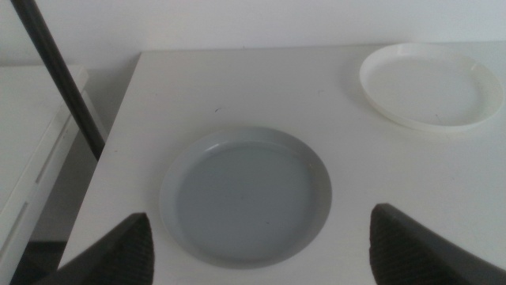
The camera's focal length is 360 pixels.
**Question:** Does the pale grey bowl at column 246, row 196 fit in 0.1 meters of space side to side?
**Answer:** no

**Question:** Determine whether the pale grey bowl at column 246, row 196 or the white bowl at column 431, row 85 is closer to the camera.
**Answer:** the pale grey bowl

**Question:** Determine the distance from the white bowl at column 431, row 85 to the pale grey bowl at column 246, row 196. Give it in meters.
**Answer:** 0.332 meters

